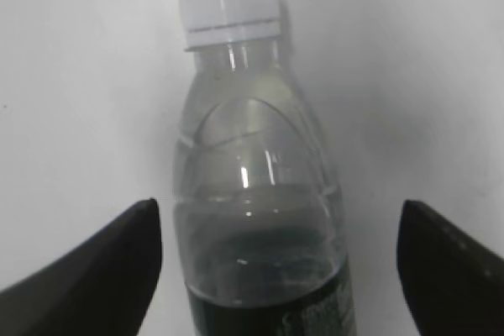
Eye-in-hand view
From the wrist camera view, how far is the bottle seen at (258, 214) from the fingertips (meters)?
0.013 meters.
